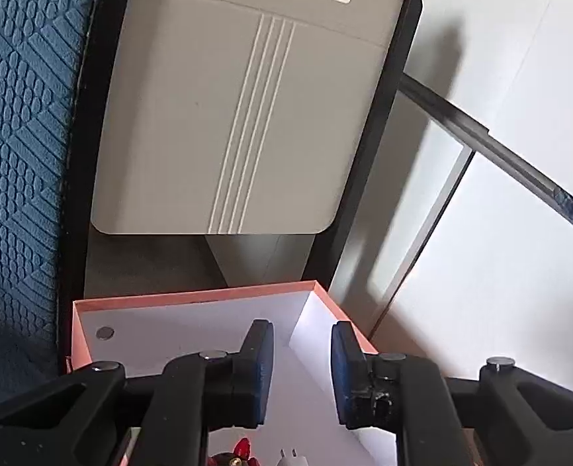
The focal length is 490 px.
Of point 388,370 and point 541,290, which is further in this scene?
point 541,290

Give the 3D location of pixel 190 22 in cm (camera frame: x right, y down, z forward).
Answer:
(-8.5, -18.3, 40.7)

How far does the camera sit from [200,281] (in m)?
1.334

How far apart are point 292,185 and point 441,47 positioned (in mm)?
316

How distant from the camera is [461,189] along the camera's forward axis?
604 mm

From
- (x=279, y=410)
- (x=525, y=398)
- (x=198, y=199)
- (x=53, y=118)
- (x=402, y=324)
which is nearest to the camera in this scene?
(x=525, y=398)

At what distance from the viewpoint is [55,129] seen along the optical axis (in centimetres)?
39.4

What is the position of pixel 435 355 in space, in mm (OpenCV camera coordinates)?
(199, 166, 640)

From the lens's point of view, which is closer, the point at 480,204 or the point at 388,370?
the point at 388,370

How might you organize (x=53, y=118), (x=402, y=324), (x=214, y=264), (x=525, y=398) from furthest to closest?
(x=214, y=264) → (x=402, y=324) → (x=53, y=118) → (x=525, y=398)

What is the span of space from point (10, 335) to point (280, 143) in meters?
0.359

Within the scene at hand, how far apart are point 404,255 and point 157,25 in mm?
448

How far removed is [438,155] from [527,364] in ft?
0.947

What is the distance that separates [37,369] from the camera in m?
0.495

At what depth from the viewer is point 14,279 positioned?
1.463 feet

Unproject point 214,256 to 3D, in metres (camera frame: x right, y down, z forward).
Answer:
(-0.195, 0.064, 1.360)

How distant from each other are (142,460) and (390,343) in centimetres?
68.4

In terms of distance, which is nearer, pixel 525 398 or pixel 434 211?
pixel 525 398

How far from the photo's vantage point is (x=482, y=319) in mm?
579

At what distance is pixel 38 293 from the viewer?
46.1 cm

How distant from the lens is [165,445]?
70 mm

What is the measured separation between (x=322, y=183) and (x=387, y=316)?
254mm

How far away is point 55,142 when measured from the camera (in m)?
0.400
